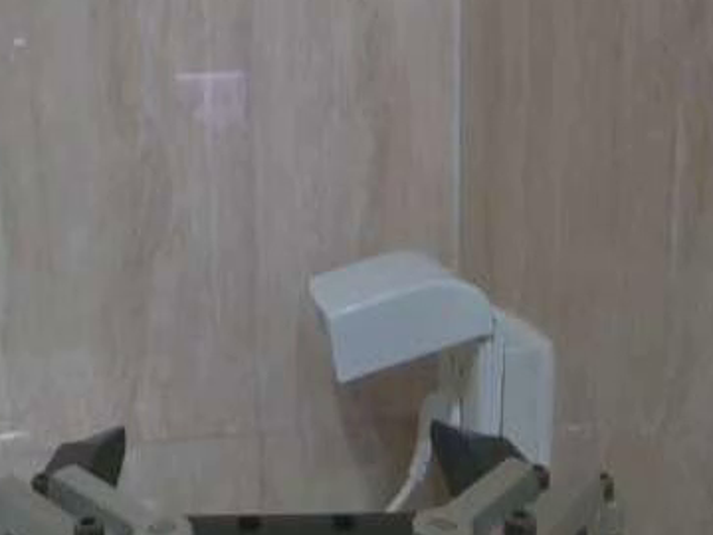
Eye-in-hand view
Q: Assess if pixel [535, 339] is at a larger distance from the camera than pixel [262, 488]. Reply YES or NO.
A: NO.
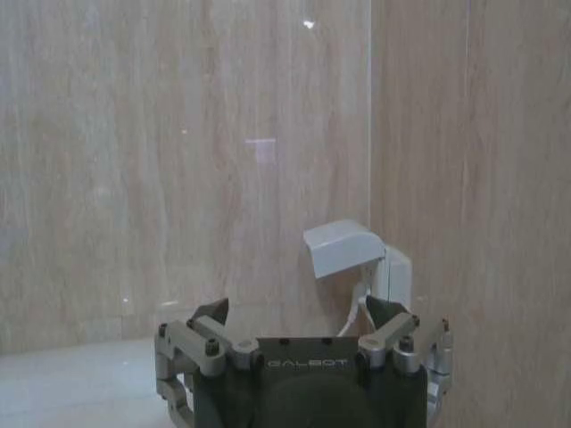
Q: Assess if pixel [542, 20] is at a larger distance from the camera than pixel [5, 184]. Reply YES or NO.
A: NO.
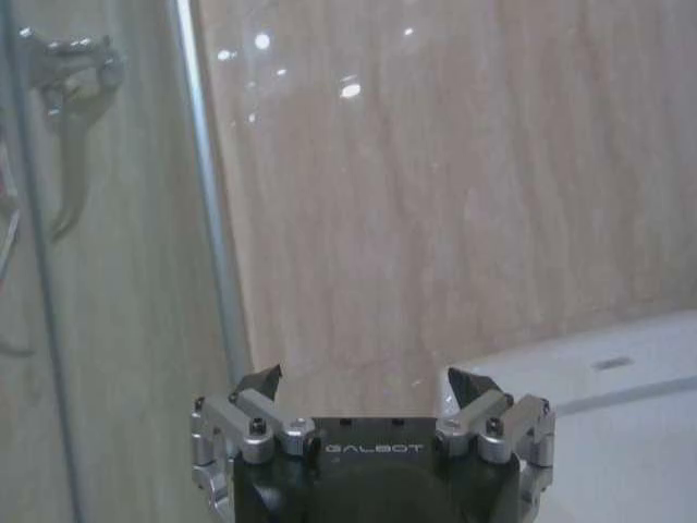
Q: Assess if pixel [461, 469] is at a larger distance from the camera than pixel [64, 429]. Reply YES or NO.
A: NO.
